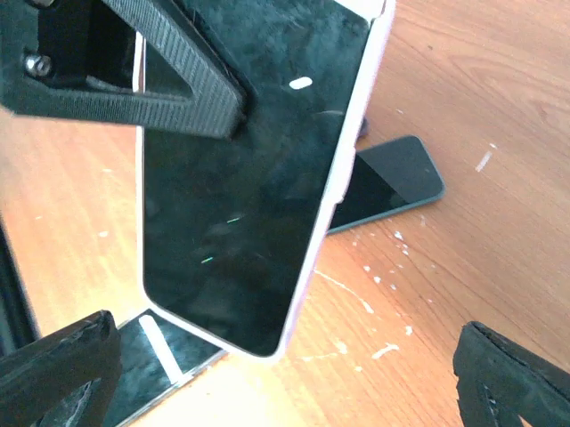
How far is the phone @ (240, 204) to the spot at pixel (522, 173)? The 3D distance between the phone @ (240, 204) and the spot at pixel (522, 173) comes to 28.7 cm.
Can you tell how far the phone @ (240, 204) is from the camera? From where the picture was taken, the phone @ (240, 204) is about 12.3 cm away.
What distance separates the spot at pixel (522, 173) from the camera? Seen from the camera, the spot at pixel (522, 173) lies at a depth of 30.1 cm.
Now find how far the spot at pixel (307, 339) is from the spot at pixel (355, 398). Measured in 3D, the distance from the spot at pixel (355, 398) to the spot at pixel (307, 339) is 5.5 cm.
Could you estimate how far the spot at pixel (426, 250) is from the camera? The z-distance from the camera to the spot at pixel (426, 250) is 29.1 cm.
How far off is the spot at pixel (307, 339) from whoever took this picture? The range from the camera to the spot at pixel (307, 339) is 28.1 cm.
